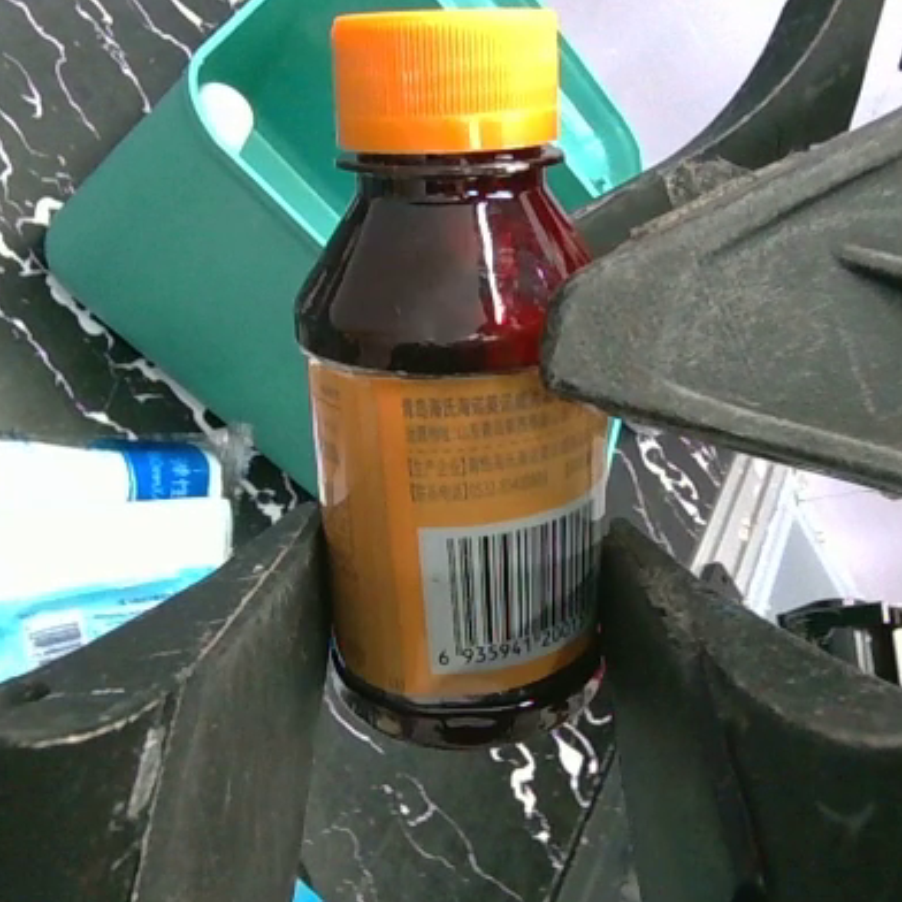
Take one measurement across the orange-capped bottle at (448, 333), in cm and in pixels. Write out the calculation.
Real size ≈ 9.2 cm
Edges: (413, 13), (493, 743)
Size in pixels = √((493 − 413)² + (743 − 13)²) = 734 px
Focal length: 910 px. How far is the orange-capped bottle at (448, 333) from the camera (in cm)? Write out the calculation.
Depth = focal length × real size / size in pixels = 910 × 9.2 / 734 = 11.4 cm
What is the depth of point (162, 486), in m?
0.325
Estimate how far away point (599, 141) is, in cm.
56.5
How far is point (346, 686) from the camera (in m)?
0.131
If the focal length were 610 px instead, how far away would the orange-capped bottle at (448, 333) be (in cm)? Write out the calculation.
Depth = focal length × real size / size in pixels = 610 × 9.2 / 734 = 7.6 cm
